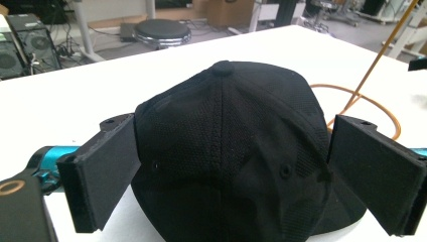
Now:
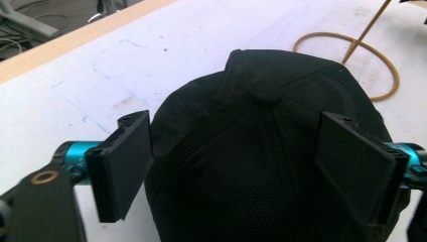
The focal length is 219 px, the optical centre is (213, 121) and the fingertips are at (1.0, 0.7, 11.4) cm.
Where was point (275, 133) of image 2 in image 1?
[220, 91]
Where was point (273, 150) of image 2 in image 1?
[215, 100]
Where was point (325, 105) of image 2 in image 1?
[265, 84]
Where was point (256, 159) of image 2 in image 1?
[202, 104]
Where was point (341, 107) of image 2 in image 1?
[277, 88]
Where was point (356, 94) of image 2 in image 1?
[297, 88]
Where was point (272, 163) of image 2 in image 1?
[211, 108]
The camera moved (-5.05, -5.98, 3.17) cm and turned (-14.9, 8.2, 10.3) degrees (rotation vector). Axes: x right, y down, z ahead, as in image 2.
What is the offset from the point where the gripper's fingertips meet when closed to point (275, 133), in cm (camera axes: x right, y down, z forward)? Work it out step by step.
Same point in image 1: (220, 91)
Lens distortion: small
Without the rotation = (220, 91) rotated by (14.9, -8.2, -10.3) degrees = (177, 31)
Disparity in y = 31 − 133 = -102 px
Pixels from centre = 31 − 121 = -90 px
Depth = (focal length × move down − pixels from centre × move ahead) ÷ disparity = (219 × (-5.98) − (-90) × 3.17) ÷ (-102) = (-1309.62 − (-285.3)) ÷ (-102) = -1024.32 ÷ (-102) = 10.0 cm
Right of the camera = (x − centre x) × depth ÷ focal length = (275 − 213) × 10.0 ÷ 219 = 2.8 cm
Down from the camera = (y − centre y) × depth ÷ focal length = (133 − 121) × 10.0 ÷ 219 = 0.5 cm
Offset = (right, down, depth) − fingertips = (2.8, 0.5, 10.0) − (1.0, 0.7, 11.4) = (1.8, -0.2, -1.4) cm
Would closing now pinch that exact spot? yes
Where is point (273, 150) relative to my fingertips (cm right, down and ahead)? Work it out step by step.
Same point in image 1: (215, 100)
Lens distortion: small
Without the rotation = (215, 100) rotated by (14.9, -8.2, -10.3) degrees = (173, 42)
Disparity in y = 42 − 150 = -108 px
Pixels from centre = 42 − 121 = -79 px
Depth = (focal length × move down − pixels from centre × move ahead) ÷ disparity = (219 × (-5.98) − (-79) × 3.17) ÷ (-108) = (-1309.62 − (-250.43)) ÷ (-108) = -1059.19 ÷ (-108) = 9.8 cm
Right of the camera = (x − centre x) × depth ÷ focal length = (273 − 213) × 9.8 ÷ 219 = 2.7 cm
Down from the camera = (y − centre y) × depth ÷ focal length = (150 − 121) × 9.8 ÷ 219 = 1.3 cm
Offset = (right, down, depth) − fingertips = (2.7, 1.3, 9.8) − (1.0, 0.7, 11.4) = (1.7, 0.6, -1.6) cm
Would closing now pinch that exact spot? yes
